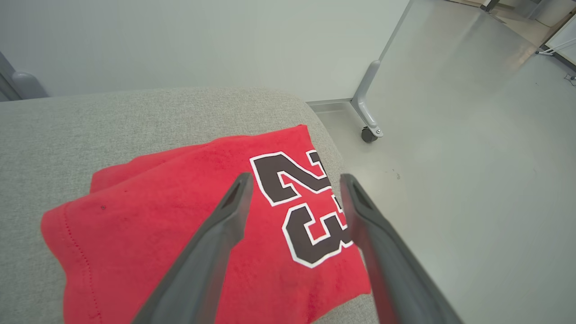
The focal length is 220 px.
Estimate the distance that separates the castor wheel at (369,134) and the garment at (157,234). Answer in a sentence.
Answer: The garment at (157,234) lies at a distance from the castor wheel at (369,134) of about 84.3 centimetres.
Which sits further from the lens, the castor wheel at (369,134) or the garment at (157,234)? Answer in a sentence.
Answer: Looking at the garment at (157,234) and the castor wheel at (369,134), the one further back is the castor wheel.
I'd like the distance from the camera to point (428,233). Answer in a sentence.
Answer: The camera sees point (428,233) at a depth of 73.6 centimetres.
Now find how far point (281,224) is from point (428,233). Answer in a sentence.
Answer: The real-world distance between point (428,233) and point (281,224) is approximately 77.8 centimetres.
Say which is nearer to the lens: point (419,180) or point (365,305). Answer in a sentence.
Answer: In the comparison between point (419,180) and point (365,305), the closer to the camera is point (365,305).
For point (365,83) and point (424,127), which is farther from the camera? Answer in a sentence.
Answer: Between point (424,127) and point (365,83), the one that lies farther from the camera is point (424,127).
